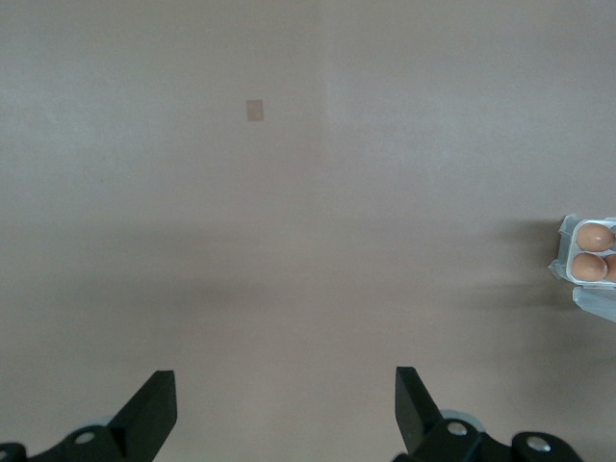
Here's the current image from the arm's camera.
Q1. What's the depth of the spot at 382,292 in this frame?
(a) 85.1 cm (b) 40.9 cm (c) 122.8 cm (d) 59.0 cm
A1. (d)

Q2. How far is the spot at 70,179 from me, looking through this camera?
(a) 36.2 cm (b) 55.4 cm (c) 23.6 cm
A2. (b)

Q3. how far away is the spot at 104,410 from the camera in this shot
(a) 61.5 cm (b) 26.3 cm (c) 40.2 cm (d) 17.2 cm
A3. (a)

